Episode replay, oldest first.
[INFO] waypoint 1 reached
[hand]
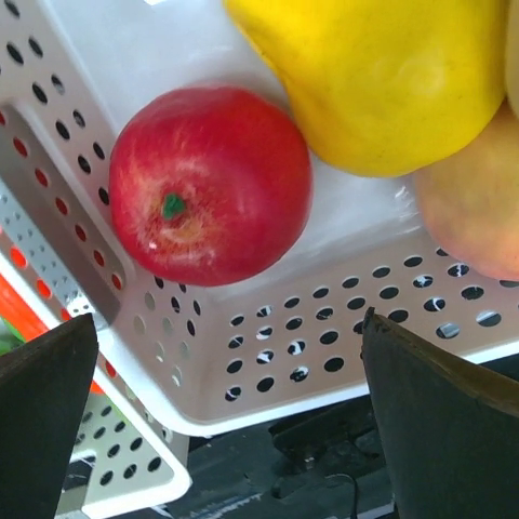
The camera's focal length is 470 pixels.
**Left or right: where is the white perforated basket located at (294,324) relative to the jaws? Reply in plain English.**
Right, I think.

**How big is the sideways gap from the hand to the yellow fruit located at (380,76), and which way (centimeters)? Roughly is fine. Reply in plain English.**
Looks like 4 cm right.

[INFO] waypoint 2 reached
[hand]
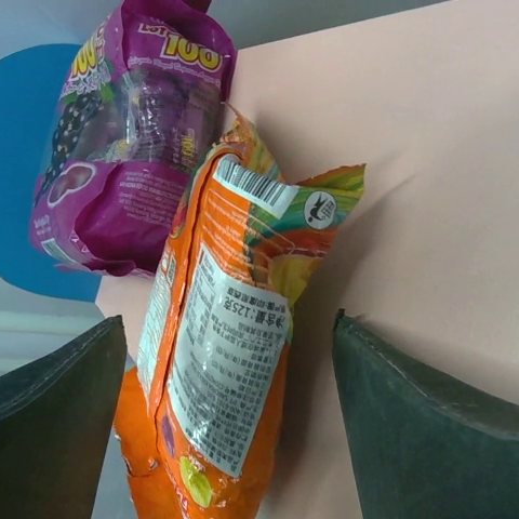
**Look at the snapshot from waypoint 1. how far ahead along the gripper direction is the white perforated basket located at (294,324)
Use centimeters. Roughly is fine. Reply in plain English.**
About 4 cm along the axis.

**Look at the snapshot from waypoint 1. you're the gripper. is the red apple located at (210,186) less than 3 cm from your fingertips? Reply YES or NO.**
NO.

